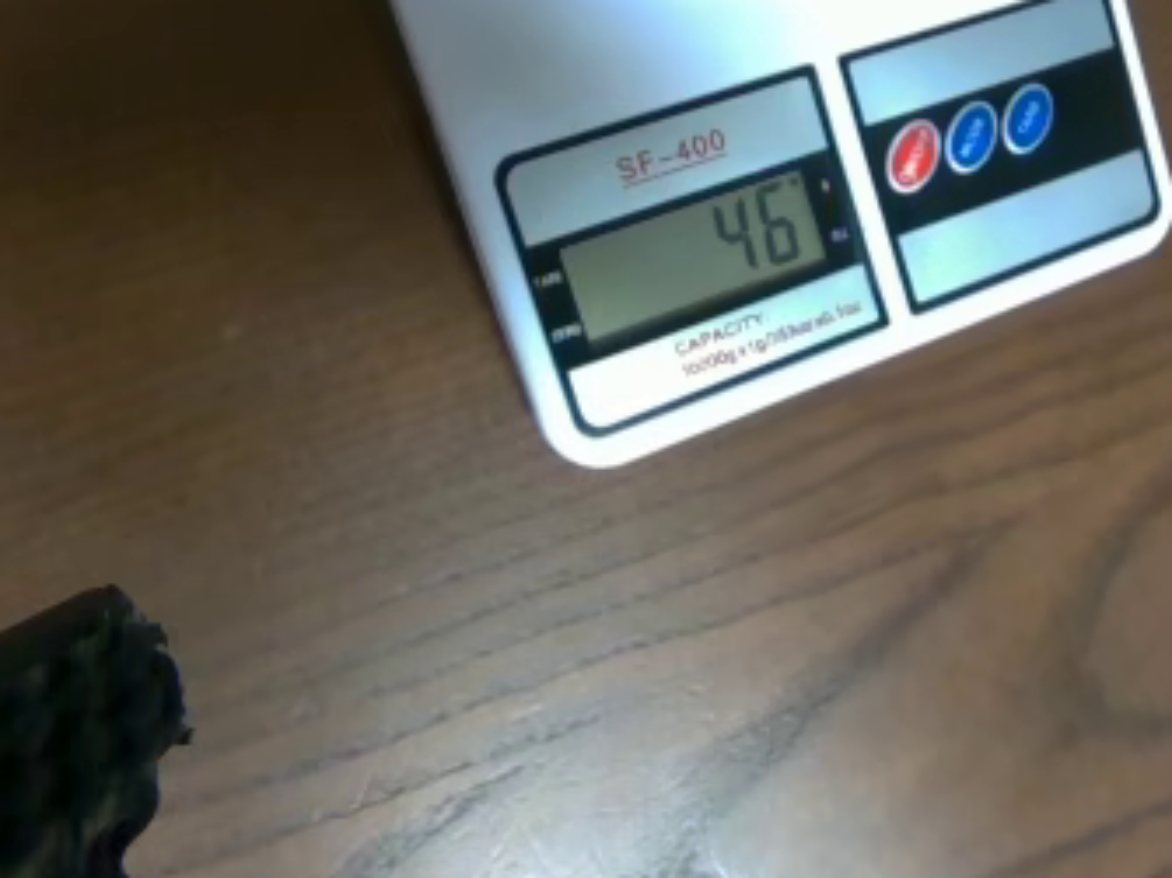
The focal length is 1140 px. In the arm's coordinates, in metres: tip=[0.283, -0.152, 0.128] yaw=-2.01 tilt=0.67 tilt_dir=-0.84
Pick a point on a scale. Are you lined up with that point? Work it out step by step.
Scale: at (778, 61)
Spot straight below the gripper: (516, 542)
Offset right in the picture ≈ 0.044 m
Offset up in the picture ≈ 0.094 m
Picture right, in the arm's axes = (cos(yaw), sin(yaw)) = (cos(-2.01), sin(-2.01)) = (-0.425, -0.905)
Picture up, in the arm's axes = (-sin(yaw), cos(yaw)) = (0.905, -0.425)
Move = offset right · picture right + offset up · picture up = 0.044 · (-0.425, -0.905) + 0.094 · (0.905, -0.425) = (0.066, -0.080) m
New position = tip + move = (0.283, -0.152) + (0.066, -0.080) = (0.349, -0.232) m
Length of the move = √(0.066² + (-0.080)²) = 0.104 m
Lined up (within 0.02 m)? 0.104 ≥ 0.02, so no
